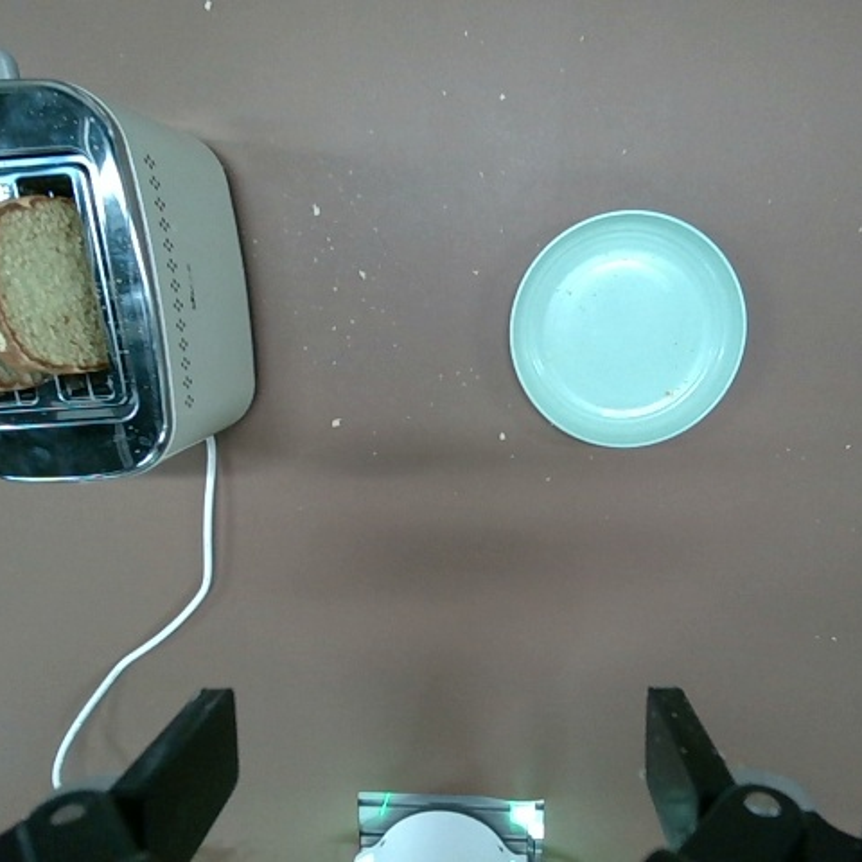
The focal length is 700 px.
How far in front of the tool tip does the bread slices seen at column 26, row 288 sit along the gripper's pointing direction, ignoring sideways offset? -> 25.2 centimetres
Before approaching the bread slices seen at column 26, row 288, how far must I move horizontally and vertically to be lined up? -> left by 26.0 centimetres / up by 12.9 centimetres
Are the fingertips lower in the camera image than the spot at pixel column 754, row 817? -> no
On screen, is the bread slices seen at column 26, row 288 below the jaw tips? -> no
